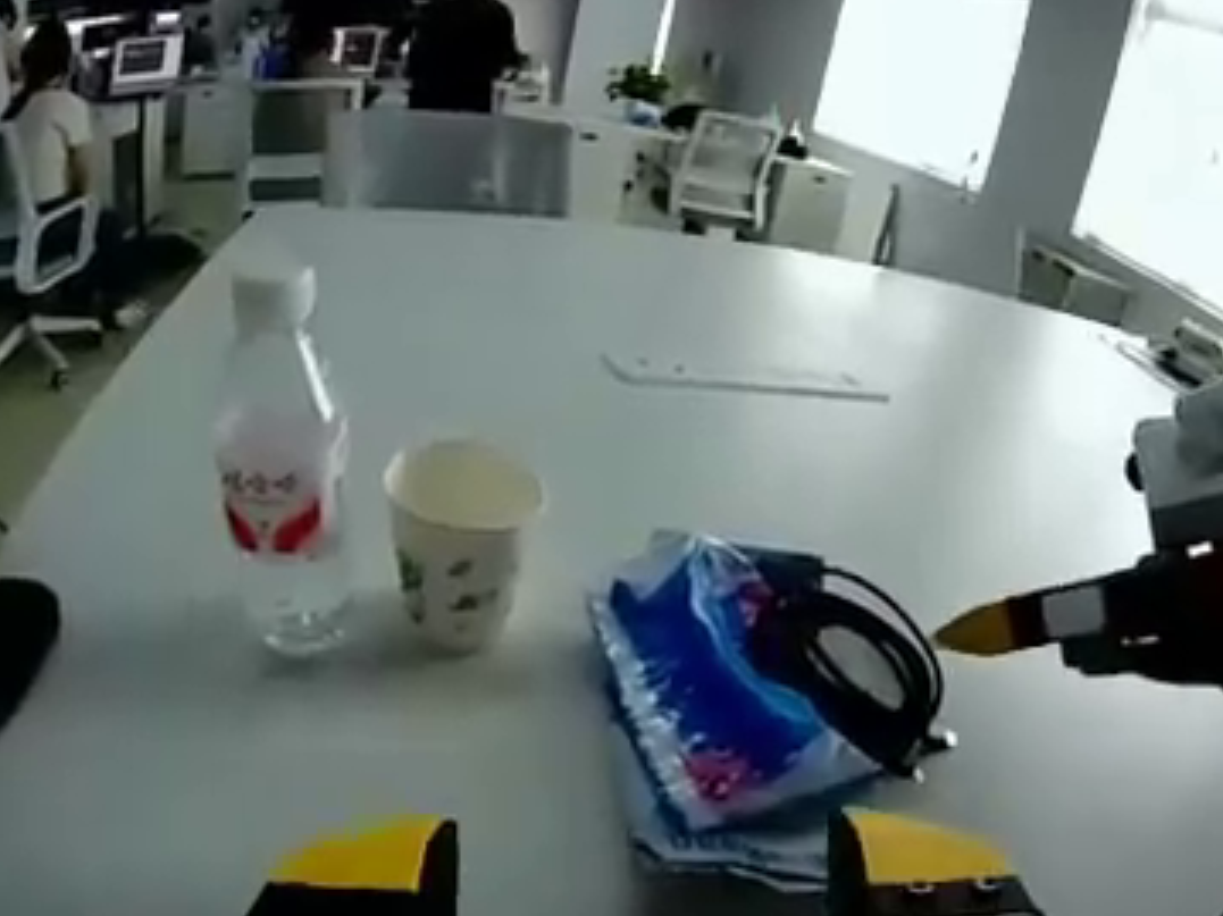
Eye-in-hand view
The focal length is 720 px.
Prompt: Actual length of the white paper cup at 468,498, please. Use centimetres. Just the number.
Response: 9.6

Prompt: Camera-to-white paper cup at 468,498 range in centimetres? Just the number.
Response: 32.8

